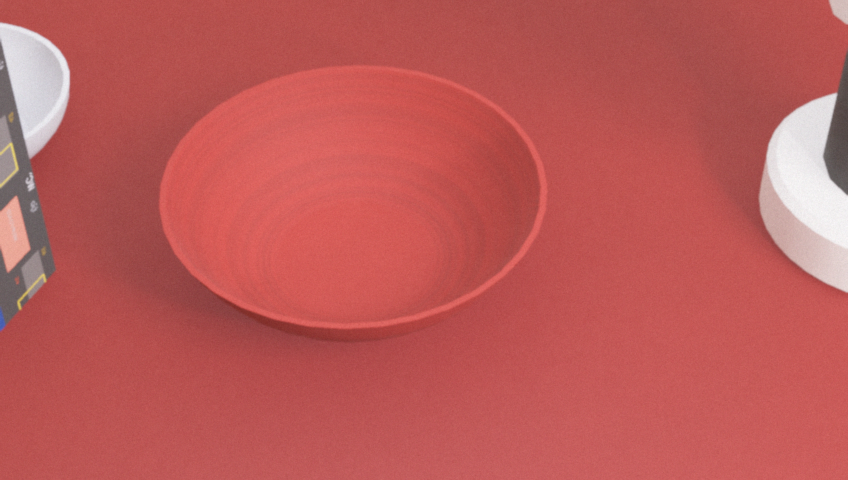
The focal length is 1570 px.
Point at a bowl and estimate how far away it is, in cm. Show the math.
Location: (353, 201)
Endpoints: (160, 191), (543, 215)
Span in the image = √((543 − 160)² + (215 − 191)²) = 384 px
Real span ≈ 18.2 cm
Distance from the camera = focal length × real span / span in the image = 1570 × 18.2 / 384 = 74.4 cm
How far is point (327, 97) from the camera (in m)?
0.816
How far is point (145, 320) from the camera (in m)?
0.759
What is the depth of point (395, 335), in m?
0.706
